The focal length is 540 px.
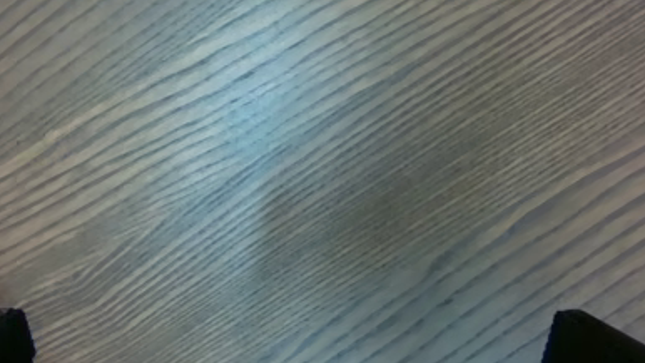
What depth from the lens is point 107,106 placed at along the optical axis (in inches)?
11.29

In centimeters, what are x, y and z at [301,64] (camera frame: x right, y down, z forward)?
(-1.1, -6.3, 28.6)

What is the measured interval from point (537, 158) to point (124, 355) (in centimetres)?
24.7

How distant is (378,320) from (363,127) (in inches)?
4.06

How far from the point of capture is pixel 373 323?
29.9 cm

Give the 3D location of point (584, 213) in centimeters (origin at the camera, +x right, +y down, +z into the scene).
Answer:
(13.6, 1.6, 29.5)

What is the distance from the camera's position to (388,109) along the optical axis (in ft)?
0.949

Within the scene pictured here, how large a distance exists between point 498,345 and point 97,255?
22.2cm

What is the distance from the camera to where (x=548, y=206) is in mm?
295

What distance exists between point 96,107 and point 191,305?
0.394 ft

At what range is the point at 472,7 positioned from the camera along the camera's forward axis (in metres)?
0.285

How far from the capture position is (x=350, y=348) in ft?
0.986

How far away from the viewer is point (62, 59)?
0.931ft

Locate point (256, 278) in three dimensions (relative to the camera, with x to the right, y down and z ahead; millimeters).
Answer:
(-36, 52, 296)

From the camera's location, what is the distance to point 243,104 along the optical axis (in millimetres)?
288

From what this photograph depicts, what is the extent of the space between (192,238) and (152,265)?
0.027 meters

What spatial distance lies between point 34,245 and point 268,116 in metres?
0.149

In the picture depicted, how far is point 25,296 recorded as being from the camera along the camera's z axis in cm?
29.5
